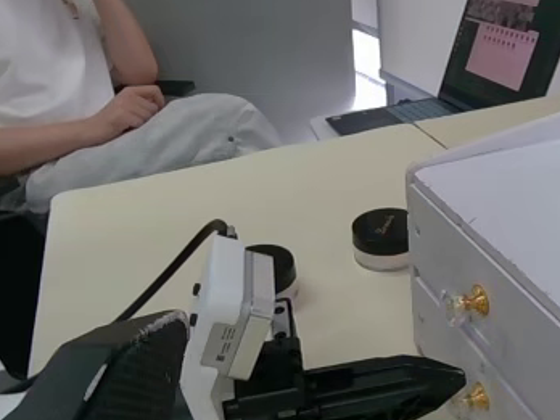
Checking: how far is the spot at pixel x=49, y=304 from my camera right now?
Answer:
472 mm
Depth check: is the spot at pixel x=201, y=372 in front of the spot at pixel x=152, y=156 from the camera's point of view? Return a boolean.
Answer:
true
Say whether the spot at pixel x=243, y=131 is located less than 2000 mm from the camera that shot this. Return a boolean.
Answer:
true
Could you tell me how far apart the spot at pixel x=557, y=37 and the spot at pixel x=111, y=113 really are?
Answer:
736 mm
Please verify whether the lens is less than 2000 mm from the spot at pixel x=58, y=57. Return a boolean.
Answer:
true
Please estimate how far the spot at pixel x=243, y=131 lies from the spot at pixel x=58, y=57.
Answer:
336 mm
